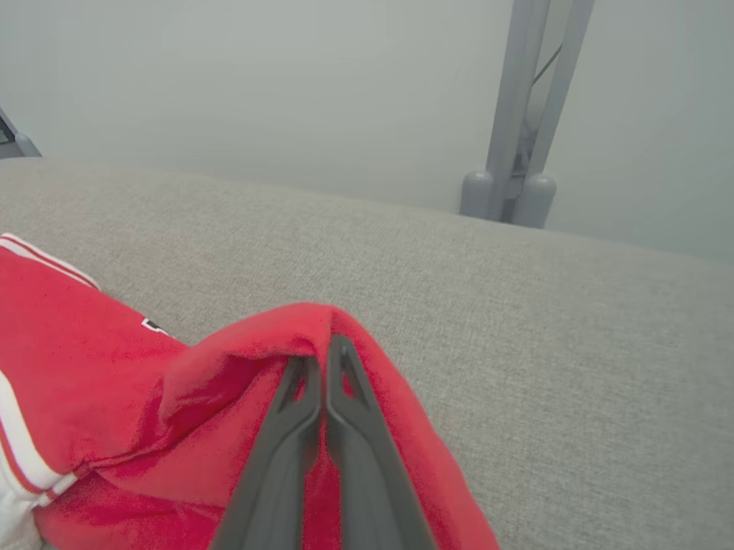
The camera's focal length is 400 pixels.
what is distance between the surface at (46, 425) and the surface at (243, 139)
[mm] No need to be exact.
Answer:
593 millimetres
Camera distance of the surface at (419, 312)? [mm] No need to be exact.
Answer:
247 millimetres
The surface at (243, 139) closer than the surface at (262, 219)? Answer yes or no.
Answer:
no
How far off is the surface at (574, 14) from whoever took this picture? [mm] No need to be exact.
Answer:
434 millimetres
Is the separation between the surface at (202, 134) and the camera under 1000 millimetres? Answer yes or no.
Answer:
yes
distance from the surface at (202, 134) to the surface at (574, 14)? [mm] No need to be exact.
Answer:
543 millimetres
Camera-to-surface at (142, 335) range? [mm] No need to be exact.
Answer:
196 millimetres
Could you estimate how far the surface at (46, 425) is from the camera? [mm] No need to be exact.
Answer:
148 millimetres
